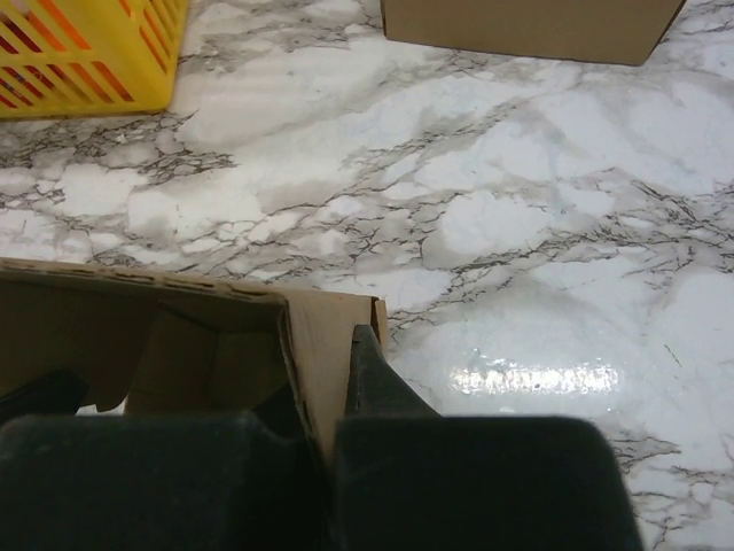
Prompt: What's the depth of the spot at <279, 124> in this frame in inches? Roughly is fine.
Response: Around 12 inches.

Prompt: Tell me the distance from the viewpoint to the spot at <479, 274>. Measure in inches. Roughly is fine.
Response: Around 10 inches.

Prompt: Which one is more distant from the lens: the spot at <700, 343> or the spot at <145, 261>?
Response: The spot at <145, 261>.

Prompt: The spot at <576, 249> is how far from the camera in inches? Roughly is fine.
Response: Around 10 inches.

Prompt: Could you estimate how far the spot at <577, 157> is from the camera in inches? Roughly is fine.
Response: Around 11 inches.

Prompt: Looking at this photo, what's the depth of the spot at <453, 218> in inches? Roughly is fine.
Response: Around 11 inches.

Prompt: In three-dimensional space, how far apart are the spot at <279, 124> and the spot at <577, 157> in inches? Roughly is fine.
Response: Around 8 inches.

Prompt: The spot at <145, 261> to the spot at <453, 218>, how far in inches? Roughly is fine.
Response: Around 8 inches.

